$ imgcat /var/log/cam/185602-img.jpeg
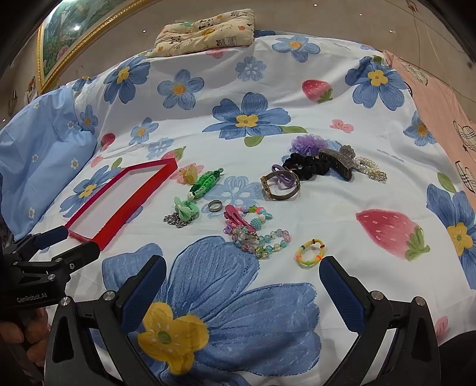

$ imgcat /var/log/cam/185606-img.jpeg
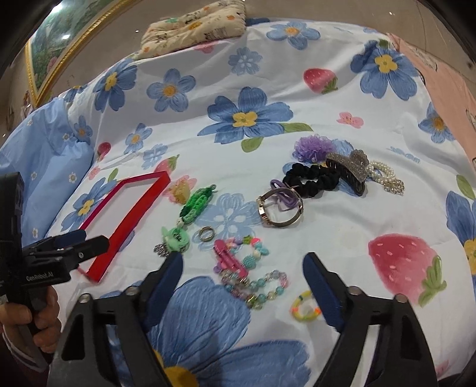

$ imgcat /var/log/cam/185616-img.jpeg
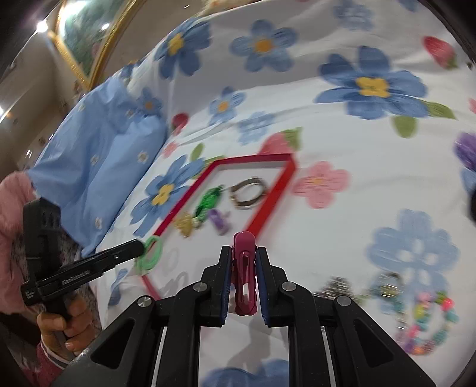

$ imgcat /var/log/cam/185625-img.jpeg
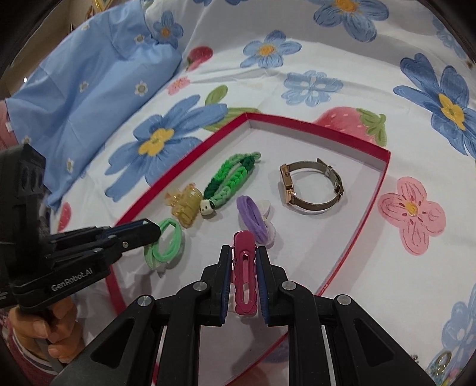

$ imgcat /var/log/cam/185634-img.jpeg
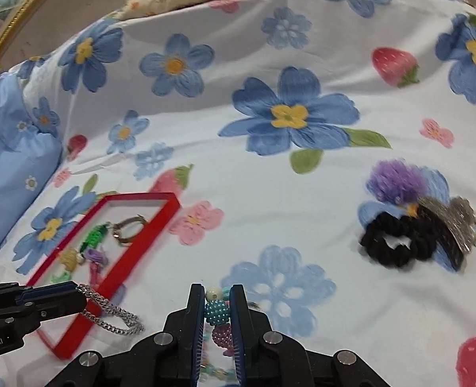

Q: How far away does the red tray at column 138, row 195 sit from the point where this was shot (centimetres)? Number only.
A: 40.8
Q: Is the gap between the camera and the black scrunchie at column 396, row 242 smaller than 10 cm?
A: No.
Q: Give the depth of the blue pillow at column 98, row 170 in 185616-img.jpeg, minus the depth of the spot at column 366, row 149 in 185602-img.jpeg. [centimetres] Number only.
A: 23.1
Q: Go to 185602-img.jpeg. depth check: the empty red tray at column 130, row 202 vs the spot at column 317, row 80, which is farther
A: spot at column 317, row 80
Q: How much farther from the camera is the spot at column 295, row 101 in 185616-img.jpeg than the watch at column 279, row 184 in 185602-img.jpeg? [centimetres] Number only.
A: 7.2
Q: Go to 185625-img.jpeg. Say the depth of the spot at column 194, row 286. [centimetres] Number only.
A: 7.7
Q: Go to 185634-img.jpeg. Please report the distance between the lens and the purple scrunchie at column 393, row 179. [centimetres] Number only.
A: 26.0
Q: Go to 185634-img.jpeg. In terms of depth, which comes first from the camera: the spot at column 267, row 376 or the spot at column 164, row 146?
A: spot at column 267, row 376
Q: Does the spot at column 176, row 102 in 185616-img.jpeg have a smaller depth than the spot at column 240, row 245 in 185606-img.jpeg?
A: No.
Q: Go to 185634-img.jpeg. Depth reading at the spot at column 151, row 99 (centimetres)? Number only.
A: 56.4
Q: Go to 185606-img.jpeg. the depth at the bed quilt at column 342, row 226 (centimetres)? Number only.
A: 20.0
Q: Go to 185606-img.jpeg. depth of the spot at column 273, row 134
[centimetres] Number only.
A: 42.6
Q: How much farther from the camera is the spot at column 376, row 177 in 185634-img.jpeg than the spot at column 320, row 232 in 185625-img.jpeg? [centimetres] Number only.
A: 14.0
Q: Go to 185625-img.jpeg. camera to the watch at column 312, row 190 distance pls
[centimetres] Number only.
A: 16.6
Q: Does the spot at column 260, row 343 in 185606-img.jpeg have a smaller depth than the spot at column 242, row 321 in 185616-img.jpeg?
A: Yes.
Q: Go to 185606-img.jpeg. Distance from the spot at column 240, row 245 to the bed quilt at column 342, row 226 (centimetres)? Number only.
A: 13.0
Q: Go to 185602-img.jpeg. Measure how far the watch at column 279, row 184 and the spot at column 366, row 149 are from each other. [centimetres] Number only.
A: 29.2
